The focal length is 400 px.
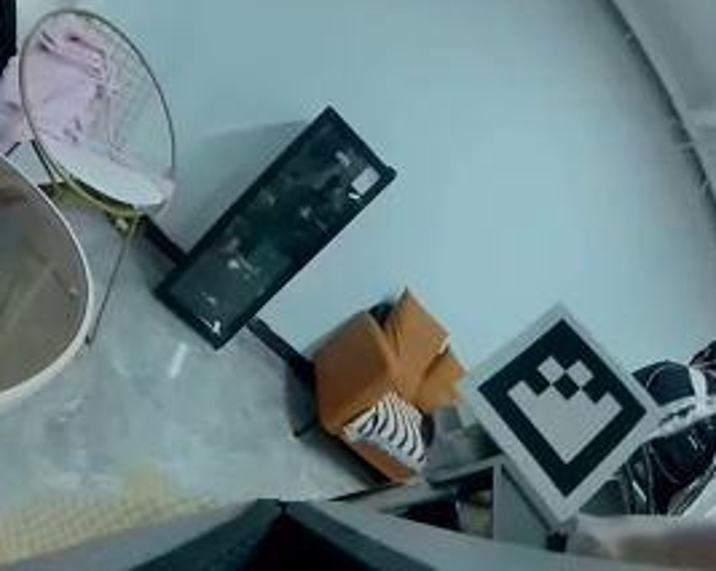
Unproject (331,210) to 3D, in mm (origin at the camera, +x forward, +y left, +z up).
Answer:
(1667, 106, 312)

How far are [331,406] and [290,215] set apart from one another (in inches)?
33.48

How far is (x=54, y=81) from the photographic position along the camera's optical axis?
676 mm

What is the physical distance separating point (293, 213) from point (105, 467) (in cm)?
117.9

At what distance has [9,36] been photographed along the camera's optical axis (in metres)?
0.58

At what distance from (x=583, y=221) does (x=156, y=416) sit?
2444 millimetres

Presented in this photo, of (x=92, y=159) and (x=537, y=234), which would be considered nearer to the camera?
(x=92, y=159)

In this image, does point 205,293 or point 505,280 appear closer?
point 205,293

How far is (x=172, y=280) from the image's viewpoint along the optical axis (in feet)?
5.30

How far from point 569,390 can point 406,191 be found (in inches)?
80.13

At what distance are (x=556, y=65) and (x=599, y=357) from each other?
2.47 metres

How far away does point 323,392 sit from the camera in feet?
6.20

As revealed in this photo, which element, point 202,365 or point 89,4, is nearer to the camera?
point 89,4

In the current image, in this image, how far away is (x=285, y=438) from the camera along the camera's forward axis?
1673 millimetres

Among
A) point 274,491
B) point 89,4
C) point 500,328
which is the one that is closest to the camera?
point 89,4

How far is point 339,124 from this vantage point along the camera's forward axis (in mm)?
1568

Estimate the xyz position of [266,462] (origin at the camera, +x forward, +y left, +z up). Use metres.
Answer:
(1.420, 0.329, -0.672)

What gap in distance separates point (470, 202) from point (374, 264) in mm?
620

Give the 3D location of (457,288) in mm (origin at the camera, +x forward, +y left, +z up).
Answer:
(2316, -563, -13)

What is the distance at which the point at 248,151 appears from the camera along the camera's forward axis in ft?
6.34

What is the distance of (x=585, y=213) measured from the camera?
2325mm

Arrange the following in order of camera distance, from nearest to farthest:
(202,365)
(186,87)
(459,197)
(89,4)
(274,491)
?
1. (89,4)
2. (274,491)
3. (202,365)
4. (186,87)
5. (459,197)

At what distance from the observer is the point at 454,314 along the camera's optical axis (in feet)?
7.74
